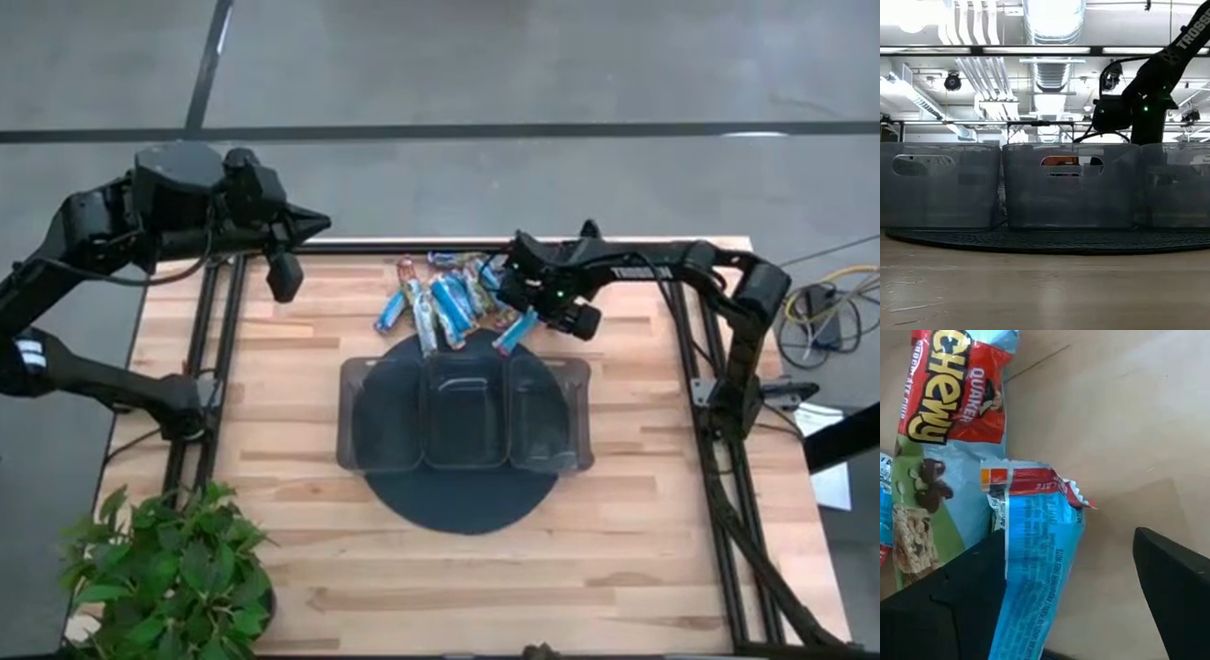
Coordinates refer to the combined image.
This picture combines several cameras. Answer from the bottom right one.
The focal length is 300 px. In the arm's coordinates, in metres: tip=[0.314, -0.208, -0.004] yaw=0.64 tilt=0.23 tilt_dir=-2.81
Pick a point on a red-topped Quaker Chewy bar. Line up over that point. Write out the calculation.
Red-topped Quaker Chewy bar: at (946, 440)
Spot straight below the gripper: (1078, 544)
Gap right in the picture ≈ -0.039 m
Gap up in the picture ≈ 0.038 m
Picture right, in the arm's axes = (cos(yaw), sin(yaw)) = (cos(0.64), sin(0.64)) = (0.802, 0.597)
Picture up, in the arm's axes = (-sin(yaw), cos(yaw)) = (-0.597, 0.802)
Move = gap right * picture right + gap up * picture up = -0.039 * (0.802, 0.597) + 0.038 * (-0.597, 0.802) = (-0.054, 0.007) m
New position = tip + move = (0.314, -0.208) + (-0.054, 0.007) = (0.260, -0.201) m
Length of the move = sqrt((-0.054)^2 + 0.007^2) = 0.054 m
Lined up to begin with (within 0.02 m)? 0.054 >= 0.02, so no
